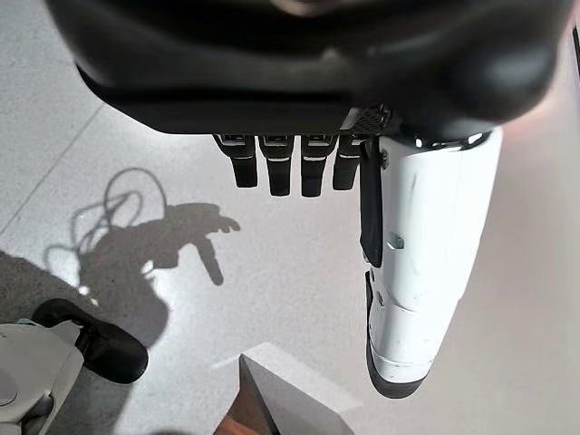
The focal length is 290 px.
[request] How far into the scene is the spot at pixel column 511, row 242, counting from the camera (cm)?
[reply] 98.7 cm
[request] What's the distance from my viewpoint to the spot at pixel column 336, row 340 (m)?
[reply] 0.665 m
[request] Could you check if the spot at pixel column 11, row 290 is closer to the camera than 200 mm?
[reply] Nope
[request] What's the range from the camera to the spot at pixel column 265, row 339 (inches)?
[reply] 23.6 in
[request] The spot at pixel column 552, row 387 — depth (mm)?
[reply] 934 mm
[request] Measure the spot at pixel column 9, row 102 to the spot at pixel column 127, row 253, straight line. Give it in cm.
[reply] 32.4 cm
